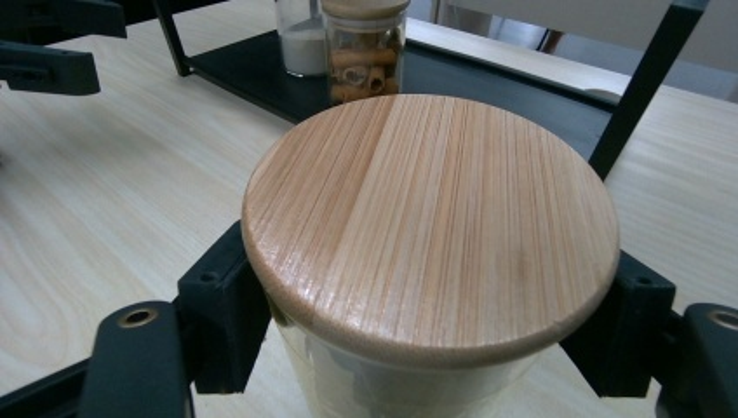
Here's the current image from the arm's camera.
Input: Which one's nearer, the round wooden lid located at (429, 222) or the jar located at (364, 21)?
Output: the round wooden lid
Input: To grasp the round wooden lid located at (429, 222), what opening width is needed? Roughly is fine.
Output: 67 mm
